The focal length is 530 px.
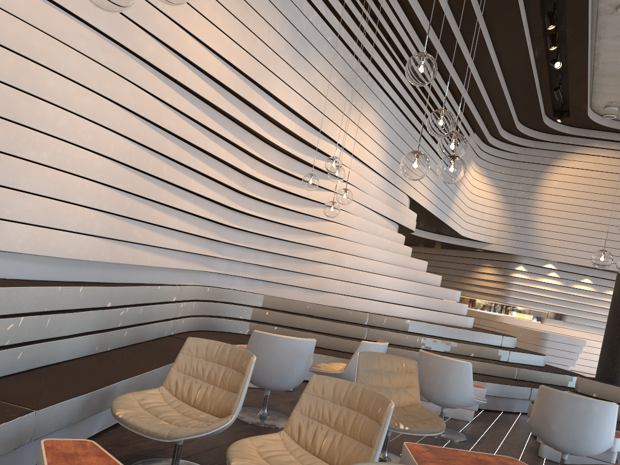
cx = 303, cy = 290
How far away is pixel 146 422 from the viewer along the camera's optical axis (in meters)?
2.76

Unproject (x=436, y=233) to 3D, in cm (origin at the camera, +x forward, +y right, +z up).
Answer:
(1380, 344, 147)

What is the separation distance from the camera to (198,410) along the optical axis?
3173 millimetres

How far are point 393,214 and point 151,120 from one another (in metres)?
5.15

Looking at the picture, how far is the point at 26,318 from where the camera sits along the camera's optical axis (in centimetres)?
314

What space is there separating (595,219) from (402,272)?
800 cm

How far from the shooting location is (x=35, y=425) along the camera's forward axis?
2.65 m

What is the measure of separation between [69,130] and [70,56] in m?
0.43

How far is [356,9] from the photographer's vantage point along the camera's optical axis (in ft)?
20.4

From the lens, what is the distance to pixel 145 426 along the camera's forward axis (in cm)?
270

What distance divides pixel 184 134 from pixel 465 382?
3.28 m

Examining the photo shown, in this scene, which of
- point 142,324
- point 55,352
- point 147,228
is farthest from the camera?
point 142,324

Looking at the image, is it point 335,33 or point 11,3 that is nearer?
point 11,3

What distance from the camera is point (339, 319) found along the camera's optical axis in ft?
22.9

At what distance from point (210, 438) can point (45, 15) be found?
2832 mm

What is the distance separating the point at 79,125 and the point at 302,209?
3432 millimetres

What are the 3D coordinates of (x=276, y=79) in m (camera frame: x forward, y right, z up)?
(5.06, -0.26, 2.00)

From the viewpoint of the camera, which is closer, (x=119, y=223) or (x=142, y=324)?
(x=119, y=223)

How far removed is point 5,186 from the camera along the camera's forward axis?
297 cm

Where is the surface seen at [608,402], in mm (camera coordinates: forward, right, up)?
(3966, 2262, -833)

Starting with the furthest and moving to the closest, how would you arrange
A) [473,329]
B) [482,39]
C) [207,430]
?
[482,39] → [473,329] → [207,430]

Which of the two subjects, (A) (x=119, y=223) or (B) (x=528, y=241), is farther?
(B) (x=528, y=241)

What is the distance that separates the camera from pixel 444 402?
4960mm
